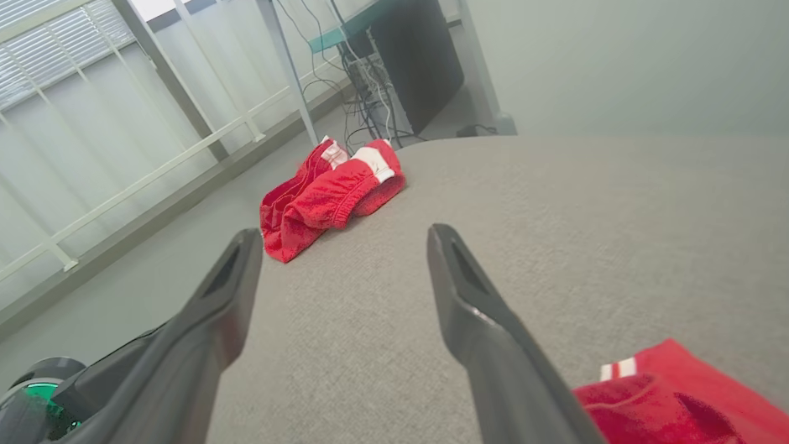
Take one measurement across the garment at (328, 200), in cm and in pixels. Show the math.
Real span ≈ 6.7 cm
Opposite edges: (315, 179), (345, 225)
Apparent span = √((345 - 315)² + (225 - 179)²) = 55 px
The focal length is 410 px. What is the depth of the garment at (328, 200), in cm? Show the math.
Distance from the camera = focal length · real span / apparent span = 410 · 6.7 / 55 = 49.9 cm
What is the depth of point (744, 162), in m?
0.28
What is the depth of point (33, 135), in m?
2.03
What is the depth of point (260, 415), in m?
0.32
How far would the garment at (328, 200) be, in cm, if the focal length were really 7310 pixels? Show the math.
Distance from the camera = focal length · real span / apparent span = 7310 · 6.7 / 55 = 890.5 cm
